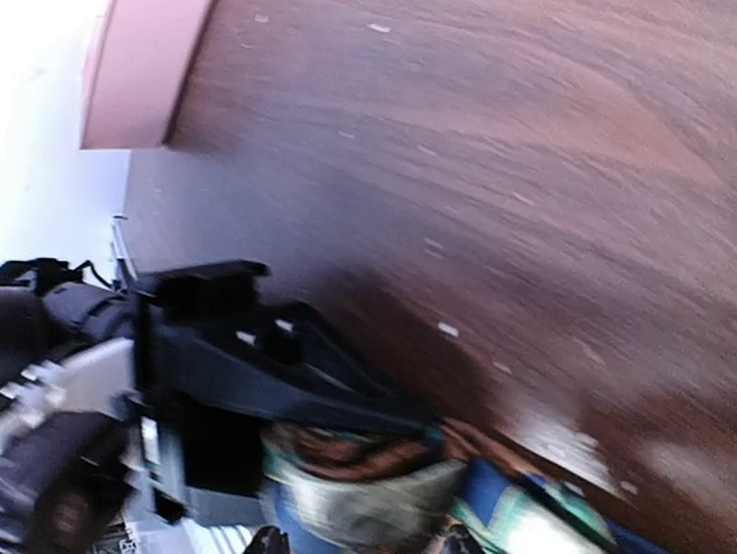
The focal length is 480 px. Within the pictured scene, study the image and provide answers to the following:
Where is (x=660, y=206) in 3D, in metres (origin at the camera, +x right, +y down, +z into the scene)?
(0.066, -0.016, 0.093)

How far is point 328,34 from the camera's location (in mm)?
197

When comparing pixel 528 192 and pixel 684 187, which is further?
pixel 528 192

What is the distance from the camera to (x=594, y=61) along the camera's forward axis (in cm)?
10.4

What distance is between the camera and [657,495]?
9.0 centimetres

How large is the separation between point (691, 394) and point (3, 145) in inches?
29.42

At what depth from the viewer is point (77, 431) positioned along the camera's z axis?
104mm

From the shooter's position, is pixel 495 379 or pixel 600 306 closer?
pixel 600 306

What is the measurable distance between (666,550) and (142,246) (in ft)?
1.715

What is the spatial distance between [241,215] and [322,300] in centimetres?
9.8

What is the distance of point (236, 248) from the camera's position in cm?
27.1

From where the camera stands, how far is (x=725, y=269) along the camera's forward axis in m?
0.081

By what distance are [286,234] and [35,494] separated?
162 millimetres

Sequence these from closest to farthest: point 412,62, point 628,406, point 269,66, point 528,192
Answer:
point 628,406
point 528,192
point 412,62
point 269,66

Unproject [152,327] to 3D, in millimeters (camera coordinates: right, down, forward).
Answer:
(-73, 17, 148)

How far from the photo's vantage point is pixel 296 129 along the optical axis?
0.716 feet

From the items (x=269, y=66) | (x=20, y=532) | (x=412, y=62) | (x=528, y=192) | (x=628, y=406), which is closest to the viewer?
(x=20, y=532)

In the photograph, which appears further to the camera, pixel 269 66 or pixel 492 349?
pixel 269 66

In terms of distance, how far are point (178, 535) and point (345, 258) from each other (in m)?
0.392

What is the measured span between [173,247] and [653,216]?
0.369m

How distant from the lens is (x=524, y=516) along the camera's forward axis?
108 millimetres

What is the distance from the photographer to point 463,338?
140 millimetres

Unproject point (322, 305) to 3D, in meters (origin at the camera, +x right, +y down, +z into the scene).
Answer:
(-0.019, 0.012, 0.199)
